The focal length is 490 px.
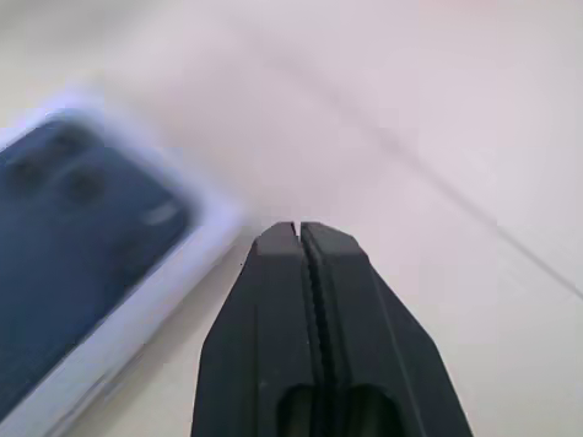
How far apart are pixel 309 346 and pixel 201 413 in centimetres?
1.8

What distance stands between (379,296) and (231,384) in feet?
0.084

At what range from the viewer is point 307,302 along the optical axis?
0.240 ft

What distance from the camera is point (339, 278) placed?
0.073m

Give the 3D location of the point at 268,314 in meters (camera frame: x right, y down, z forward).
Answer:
(-0.003, 0.013, 0.067)

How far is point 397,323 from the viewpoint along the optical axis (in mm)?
69

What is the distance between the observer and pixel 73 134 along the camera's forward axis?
0.599 ft

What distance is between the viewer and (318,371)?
0.065 m

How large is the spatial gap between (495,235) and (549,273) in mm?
31

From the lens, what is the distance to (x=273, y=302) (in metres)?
0.069

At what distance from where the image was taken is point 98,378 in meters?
0.152

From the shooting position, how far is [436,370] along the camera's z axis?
0.213 feet

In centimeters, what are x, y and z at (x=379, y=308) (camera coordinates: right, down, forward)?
(1.2, 1.3, 7.0)

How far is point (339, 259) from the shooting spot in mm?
77

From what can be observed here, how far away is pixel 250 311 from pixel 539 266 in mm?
227

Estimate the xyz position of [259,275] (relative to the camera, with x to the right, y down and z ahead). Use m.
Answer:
(-0.005, 0.009, 0.073)
